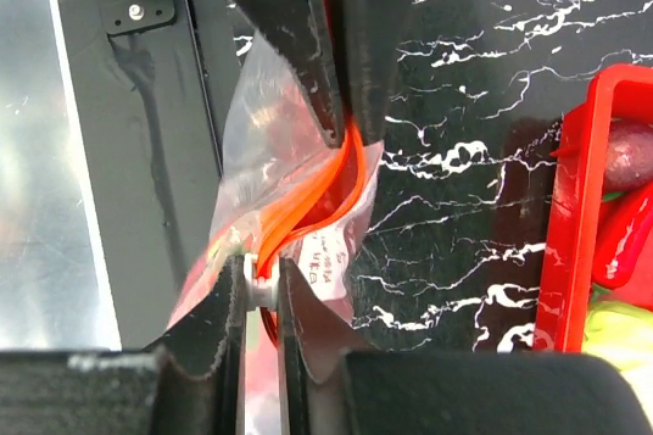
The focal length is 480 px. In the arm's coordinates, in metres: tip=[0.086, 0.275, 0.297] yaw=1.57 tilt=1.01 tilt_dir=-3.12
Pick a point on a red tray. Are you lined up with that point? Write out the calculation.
Red tray: at (620, 90)
Spot straight below the gripper: (263, 268)
Error right in the picture ≈ 0.267 m
Error up in the picture ≈ 0.137 m
Picture right, in the arm's axes = (cos(yaw), sin(yaw)) = (cos(1.57), sin(1.57)) = (0.001, 1.000)
Picture up, in the arm's axes = (-sin(yaw), cos(yaw)) = (-1.000, 0.001)
Move = error right · picture right + error up · picture up = 0.267 · (0.001, 1.000) + 0.137 · (-1.000, 0.001) = (-0.137, 0.267) m
New position = tip + move = (0.086, 0.275) + (-0.137, 0.267) = (-0.051, 0.542) m
Distance to move = √((-0.137)² + 0.267²) = 0.300 m
Lined up (within 0.02 m)? 0.300 ≥ 0.02, so no
